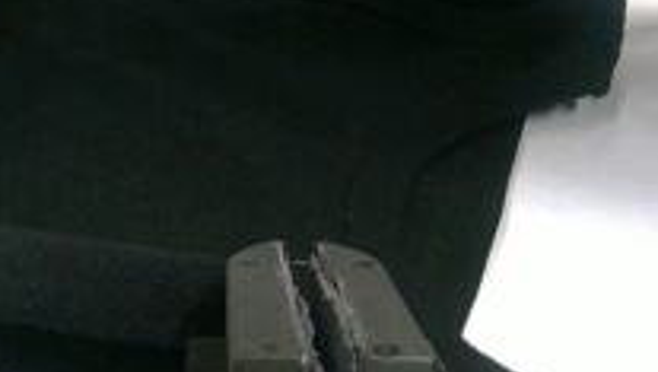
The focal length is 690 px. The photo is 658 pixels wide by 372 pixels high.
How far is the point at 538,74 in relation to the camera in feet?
0.82

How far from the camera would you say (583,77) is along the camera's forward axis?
0.24 m

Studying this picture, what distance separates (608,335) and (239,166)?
0.381 ft

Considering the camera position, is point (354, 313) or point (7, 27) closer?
point (354, 313)

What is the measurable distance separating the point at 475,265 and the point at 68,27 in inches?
6.67

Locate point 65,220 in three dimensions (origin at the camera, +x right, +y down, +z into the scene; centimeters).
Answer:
(-7.7, 1.0, 19.4)

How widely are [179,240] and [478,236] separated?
8.7 centimetres

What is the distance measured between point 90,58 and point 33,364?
12.5cm

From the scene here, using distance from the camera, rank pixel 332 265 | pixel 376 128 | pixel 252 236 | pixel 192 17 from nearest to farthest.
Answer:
pixel 332 265
pixel 252 236
pixel 376 128
pixel 192 17

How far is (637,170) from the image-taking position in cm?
23.9

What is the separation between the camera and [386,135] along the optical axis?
0.23 m

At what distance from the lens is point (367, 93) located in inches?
9.45

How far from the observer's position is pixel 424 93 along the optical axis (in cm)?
24.2

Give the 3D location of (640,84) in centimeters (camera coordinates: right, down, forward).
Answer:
(11.1, -3.5, 27.0)

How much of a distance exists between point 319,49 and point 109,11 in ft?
0.27

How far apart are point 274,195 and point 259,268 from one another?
3.88 inches

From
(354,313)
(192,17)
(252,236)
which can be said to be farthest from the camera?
(192,17)

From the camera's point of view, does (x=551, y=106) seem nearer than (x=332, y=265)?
No

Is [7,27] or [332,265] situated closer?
[332,265]

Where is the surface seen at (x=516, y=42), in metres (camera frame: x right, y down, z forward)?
(0.064, -0.049, 0.258)

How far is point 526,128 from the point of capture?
245 millimetres

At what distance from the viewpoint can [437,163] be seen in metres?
0.23

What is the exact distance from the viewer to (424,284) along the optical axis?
0.634 feet
